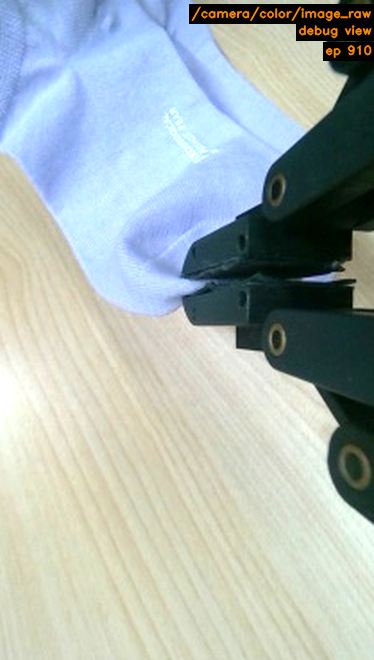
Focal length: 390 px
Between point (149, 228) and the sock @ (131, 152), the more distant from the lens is the sock @ (131, 152).
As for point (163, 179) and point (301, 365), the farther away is point (163, 179).
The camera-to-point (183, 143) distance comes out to 15.8cm.
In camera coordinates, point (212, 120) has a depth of 16.1cm.
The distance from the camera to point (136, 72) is 16.0cm.
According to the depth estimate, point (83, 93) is 15.4cm from the camera.
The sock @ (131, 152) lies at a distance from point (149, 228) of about 6.3cm.
